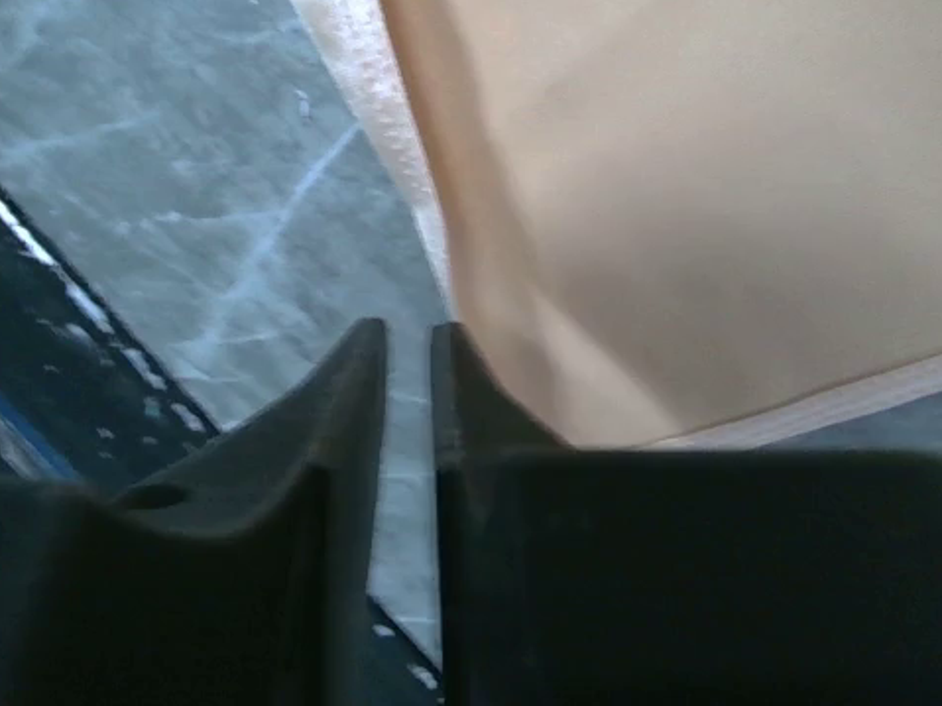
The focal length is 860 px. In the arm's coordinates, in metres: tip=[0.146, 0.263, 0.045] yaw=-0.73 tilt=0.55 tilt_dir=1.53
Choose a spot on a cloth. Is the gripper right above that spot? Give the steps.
Cloth: at (823, 16)
Going straight down, the gripper lands at: (477, 249)
Gap right in the picture ≈ 0.059 m
Gap up in the picture ≈ 0.053 m
Picture right, in the arm's axes = (cos(yaw), sin(yaw)) = (cos(-0.73), sin(-0.73)) = (0.745, -0.667)
Picture up, in the arm's axes = (-sin(yaw), cos(yaw)) = (0.667, 0.745)
Move = gap right * picture right + gap up * picture up = 0.059 * (0.745, -0.667) + 0.053 * (0.667, 0.745) = (0.079, 0.000) m
Goal = tip + move = (0.146, 0.263) + (0.079, 0.000) = (0.225, 0.263) m
Length of the move = sqrt(0.079^2 + 0.000^2) = 0.079 m
Lined up (within 0.02 m)? 0.079 >= 0.02, so no
